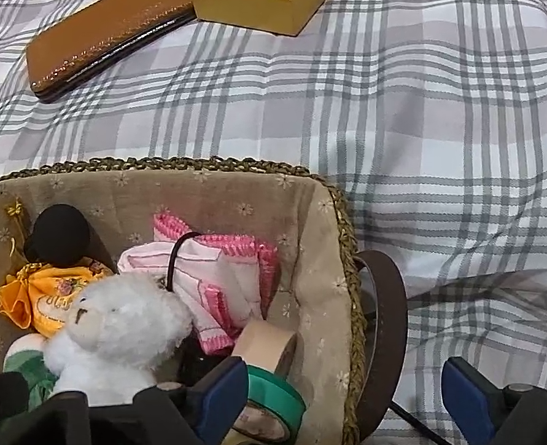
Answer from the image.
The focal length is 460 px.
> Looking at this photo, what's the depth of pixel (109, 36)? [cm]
32 centimetres
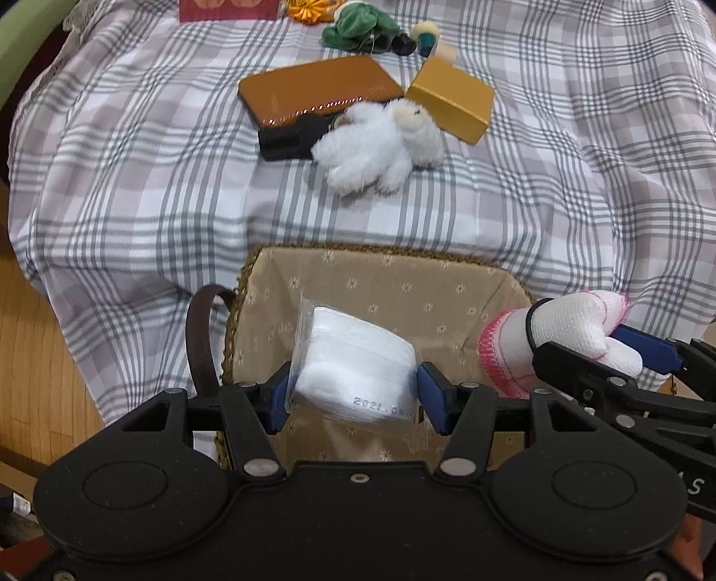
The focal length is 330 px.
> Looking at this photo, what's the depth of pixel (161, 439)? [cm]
6 centimetres
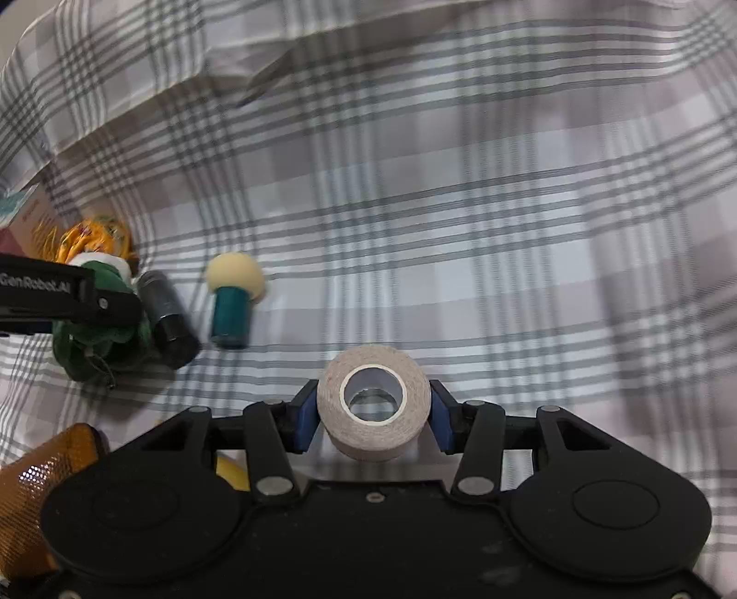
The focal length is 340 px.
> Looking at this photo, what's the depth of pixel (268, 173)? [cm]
21 centimetres
